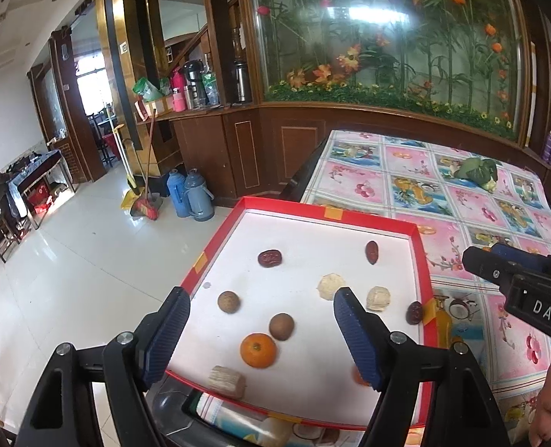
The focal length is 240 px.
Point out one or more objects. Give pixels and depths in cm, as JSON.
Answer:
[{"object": "red-rimmed tray", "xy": [424, 274], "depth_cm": 23.7}, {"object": "pale cut chunk", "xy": [227, 381], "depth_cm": 15.6}, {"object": "brown round fruit", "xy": [229, 302], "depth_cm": 22.4}, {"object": "dark red date", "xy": [270, 258], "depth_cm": 27.4}]

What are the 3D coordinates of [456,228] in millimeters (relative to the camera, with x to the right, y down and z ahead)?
(315, 7, 323)

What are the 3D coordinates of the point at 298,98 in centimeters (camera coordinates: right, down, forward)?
(14.7, -76.5, 131.3)

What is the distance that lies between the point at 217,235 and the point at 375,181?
1.125ft

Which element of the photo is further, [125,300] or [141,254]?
[141,254]

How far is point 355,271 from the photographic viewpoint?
27.2cm

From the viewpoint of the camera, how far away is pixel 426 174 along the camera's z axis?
479 millimetres

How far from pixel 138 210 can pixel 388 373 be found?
2.175 metres

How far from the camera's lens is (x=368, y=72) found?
43.70 inches

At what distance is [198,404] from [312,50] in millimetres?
1550

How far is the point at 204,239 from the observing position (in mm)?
1533

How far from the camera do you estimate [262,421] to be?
0.149 meters

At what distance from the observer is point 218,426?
0.147 metres

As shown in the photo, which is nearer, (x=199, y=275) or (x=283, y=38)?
(x=199, y=275)

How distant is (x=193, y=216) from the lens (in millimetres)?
1694

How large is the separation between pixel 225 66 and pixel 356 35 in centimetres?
85.3

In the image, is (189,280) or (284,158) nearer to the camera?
(189,280)

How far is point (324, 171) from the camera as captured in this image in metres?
0.479
